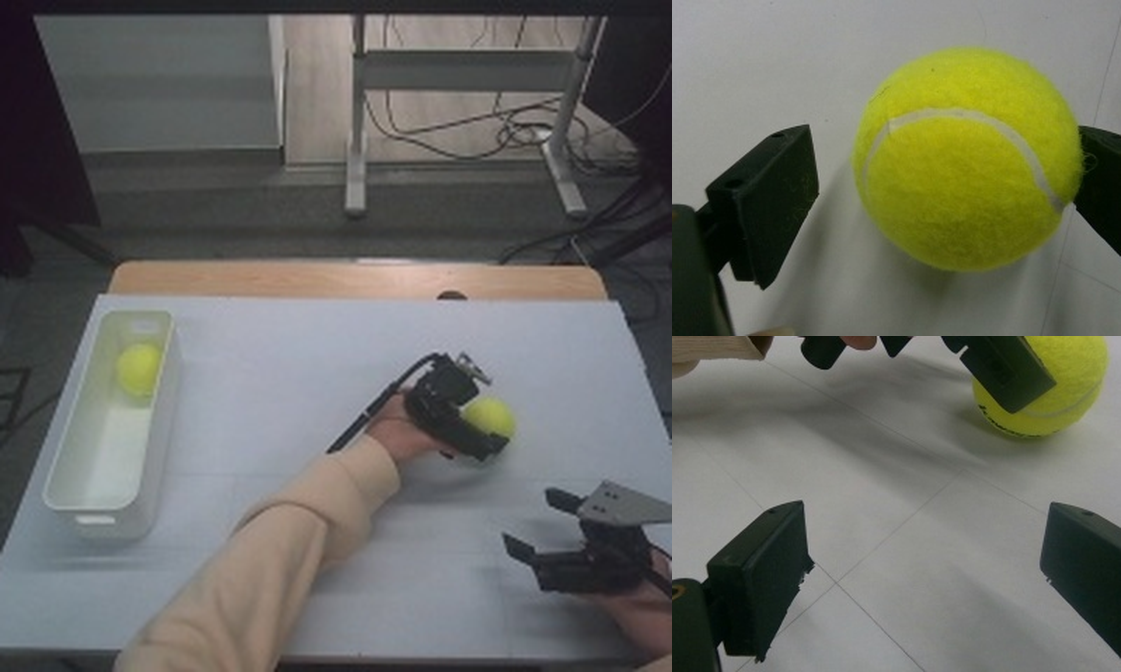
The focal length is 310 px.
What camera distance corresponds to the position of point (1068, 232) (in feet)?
0.405

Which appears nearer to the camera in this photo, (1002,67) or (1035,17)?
(1002,67)

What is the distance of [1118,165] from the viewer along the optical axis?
7.1cm

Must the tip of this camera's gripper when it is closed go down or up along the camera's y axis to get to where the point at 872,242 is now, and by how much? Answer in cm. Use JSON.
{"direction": "down", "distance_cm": 3.3}

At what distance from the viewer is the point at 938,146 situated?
0.066 m

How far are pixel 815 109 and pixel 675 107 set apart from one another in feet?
0.180

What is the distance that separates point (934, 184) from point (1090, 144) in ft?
0.156

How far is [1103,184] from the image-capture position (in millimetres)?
76

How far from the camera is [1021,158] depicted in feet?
0.213

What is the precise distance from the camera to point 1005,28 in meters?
0.168

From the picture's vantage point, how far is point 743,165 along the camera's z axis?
0.076 meters

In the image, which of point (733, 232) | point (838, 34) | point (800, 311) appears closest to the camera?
point (733, 232)

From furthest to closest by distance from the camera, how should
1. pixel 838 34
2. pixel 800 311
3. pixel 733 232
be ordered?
pixel 838 34
pixel 800 311
pixel 733 232

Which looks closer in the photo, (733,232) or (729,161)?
(733,232)

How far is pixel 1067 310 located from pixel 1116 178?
0.066m

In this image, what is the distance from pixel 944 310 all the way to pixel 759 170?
0.256 ft

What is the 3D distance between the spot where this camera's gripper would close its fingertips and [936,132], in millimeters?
41

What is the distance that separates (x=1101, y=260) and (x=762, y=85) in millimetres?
164

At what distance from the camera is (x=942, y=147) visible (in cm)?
6.6

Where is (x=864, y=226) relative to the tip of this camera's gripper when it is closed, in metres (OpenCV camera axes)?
(-0.025, 0.027, 0.010)

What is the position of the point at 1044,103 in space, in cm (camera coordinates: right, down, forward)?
(3.5, -1.5, 6.9)

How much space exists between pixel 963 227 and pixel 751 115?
0.344ft

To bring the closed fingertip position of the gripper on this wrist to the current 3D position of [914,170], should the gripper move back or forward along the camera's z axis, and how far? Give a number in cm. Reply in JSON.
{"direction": "back", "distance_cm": 3.9}

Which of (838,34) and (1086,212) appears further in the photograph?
(838,34)

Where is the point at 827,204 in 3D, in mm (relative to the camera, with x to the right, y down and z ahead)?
(-26, 14, 119)

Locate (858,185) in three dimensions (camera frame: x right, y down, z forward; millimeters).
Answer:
(-9, 4, 78)

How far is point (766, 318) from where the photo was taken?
0.102 metres
